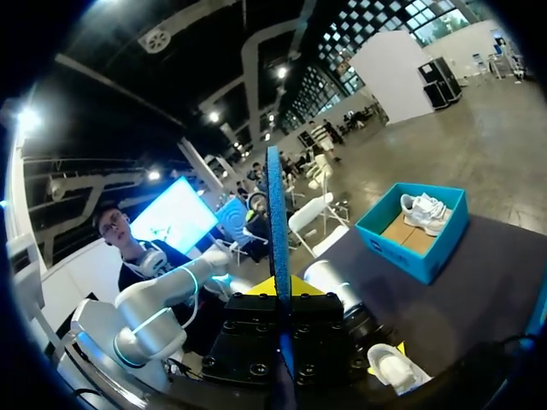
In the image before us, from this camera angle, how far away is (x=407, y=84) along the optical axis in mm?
3316

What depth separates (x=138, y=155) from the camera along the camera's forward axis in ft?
14.467

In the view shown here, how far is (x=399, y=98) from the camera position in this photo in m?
3.897

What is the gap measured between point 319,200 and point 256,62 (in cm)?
564.9

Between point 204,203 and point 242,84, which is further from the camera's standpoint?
point 242,84

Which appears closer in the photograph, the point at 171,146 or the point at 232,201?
the point at 232,201

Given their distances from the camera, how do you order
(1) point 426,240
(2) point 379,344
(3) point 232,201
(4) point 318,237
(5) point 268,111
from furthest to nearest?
1. (5) point 268,111
2. (3) point 232,201
3. (4) point 318,237
4. (1) point 426,240
5. (2) point 379,344

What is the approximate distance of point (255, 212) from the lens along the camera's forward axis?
9.397 feet

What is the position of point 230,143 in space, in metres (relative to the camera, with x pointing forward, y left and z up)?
(6.527, 2.173, 2.638)

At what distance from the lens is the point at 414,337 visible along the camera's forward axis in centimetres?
29.0

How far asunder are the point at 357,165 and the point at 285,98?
4.635 m

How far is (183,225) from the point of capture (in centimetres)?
163.5

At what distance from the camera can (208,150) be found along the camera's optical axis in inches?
247.44

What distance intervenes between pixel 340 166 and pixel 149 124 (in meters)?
6.088

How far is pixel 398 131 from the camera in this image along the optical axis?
402.9cm

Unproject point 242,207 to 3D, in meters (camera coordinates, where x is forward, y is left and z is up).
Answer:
(3.200, 0.782, 0.051)

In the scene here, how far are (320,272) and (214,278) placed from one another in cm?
39.9
